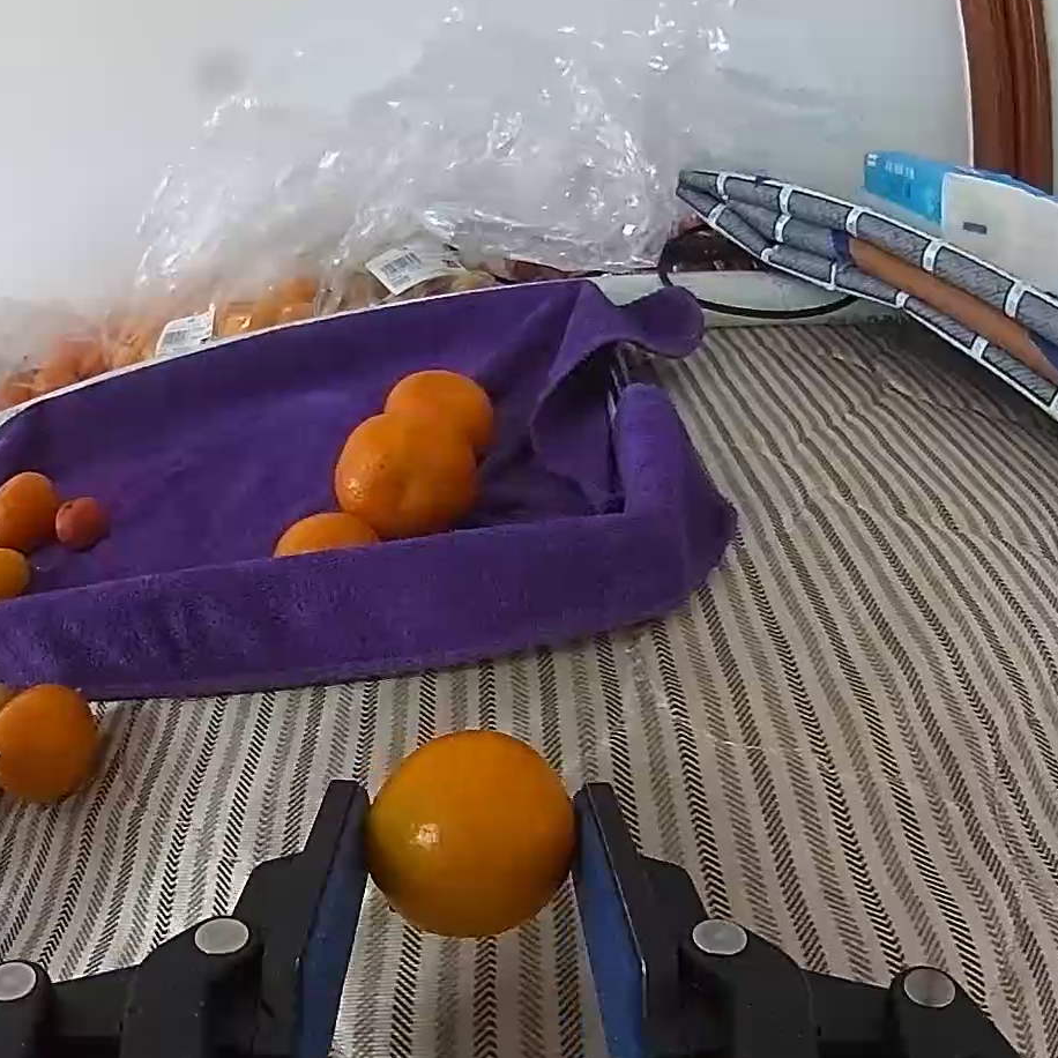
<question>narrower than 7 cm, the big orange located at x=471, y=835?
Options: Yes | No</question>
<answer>Yes</answer>
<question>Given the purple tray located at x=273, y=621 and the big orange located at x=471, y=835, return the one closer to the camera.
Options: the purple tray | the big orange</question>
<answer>the big orange</answer>
